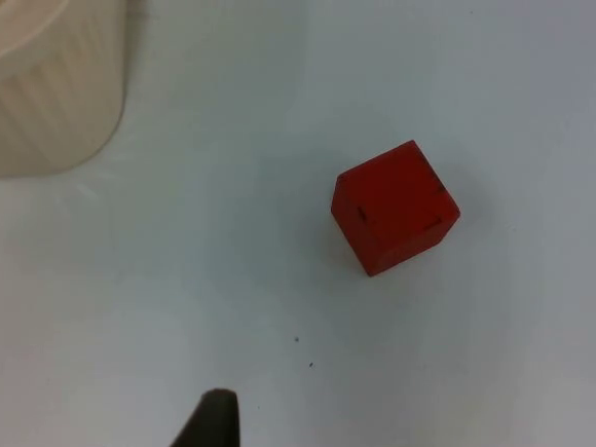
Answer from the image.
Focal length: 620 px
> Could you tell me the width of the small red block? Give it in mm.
67
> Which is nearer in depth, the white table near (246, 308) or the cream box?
cream box
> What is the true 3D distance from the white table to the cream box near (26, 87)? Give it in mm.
168
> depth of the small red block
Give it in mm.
337
